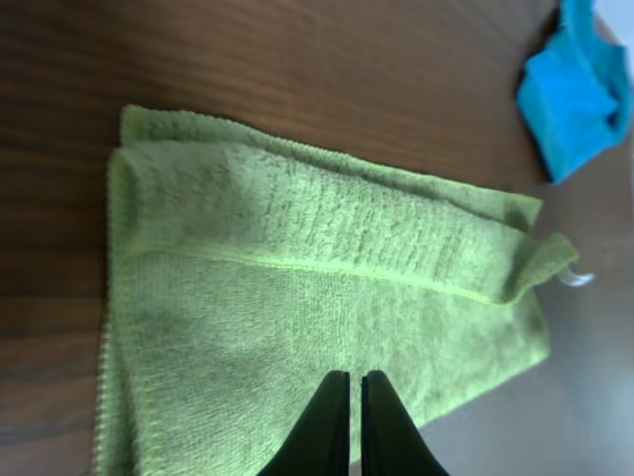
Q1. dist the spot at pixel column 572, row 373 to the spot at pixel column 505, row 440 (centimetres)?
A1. The distance from the spot at pixel column 572, row 373 to the spot at pixel column 505, row 440 is 16.8 centimetres.

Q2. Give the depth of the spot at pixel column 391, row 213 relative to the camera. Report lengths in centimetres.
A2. The z-distance from the camera to the spot at pixel column 391, row 213 is 20.3 centimetres.

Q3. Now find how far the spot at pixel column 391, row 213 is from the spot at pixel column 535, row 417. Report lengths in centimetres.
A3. The spot at pixel column 535, row 417 and the spot at pixel column 391, row 213 are 27.3 centimetres apart.

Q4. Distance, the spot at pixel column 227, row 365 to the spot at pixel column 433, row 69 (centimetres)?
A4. A straight line from the spot at pixel column 227, row 365 to the spot at pixel column 433, row 69 would be 21.3 centimetres long.

